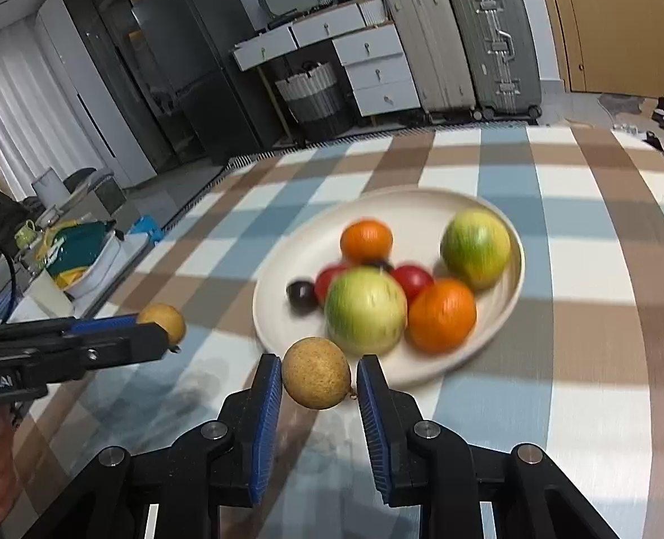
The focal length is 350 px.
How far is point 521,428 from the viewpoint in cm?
14.5

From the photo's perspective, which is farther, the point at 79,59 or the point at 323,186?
the point at 79,59

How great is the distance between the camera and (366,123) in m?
1.882

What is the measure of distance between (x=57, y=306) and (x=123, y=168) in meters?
2.994

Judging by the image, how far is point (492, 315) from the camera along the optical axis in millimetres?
194

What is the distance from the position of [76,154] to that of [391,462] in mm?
3918

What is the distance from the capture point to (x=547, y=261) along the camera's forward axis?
219 mm

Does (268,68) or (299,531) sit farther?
(268,68)

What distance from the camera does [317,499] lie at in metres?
0.153

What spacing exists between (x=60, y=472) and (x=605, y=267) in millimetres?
488

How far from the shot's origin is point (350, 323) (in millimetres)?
188

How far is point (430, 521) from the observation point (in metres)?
0.049

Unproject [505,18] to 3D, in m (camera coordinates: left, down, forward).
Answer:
(-0.789, -1.130, 1.091)

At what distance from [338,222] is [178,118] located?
2.649 m

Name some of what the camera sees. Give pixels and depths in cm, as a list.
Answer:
- plate [296,251]: 30.0 cm
- fridge [189,60]: 179.8 cm

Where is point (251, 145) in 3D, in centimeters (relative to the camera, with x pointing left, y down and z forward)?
(52.9, -83.8, 216.9)

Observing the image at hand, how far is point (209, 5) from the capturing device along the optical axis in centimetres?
161.1

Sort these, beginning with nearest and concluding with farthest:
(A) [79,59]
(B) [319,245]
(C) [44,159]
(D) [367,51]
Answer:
(B) [319,245] < (D) [367,51] < (A) [79,59] < (C) [44,159]
